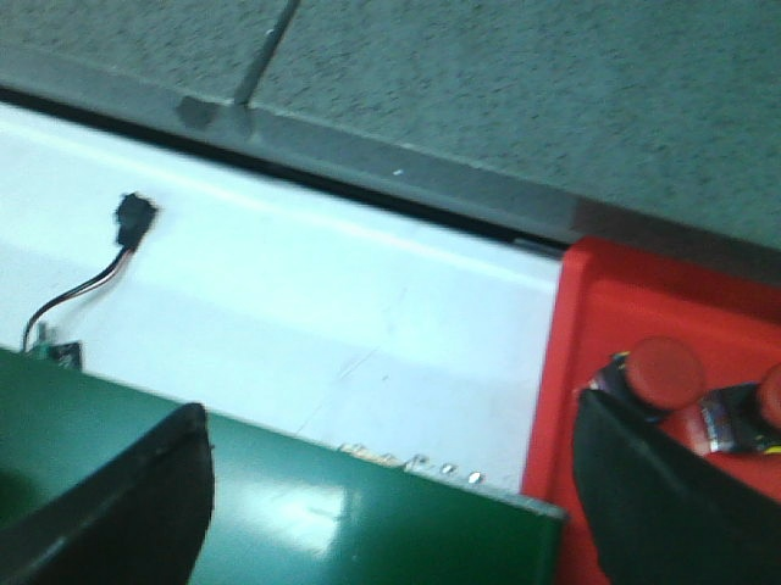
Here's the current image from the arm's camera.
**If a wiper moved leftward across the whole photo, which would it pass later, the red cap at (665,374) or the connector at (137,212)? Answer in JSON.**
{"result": "the connector"}

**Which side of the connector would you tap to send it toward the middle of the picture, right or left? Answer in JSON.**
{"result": "left"}

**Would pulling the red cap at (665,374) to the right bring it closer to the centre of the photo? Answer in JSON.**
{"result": "no"}

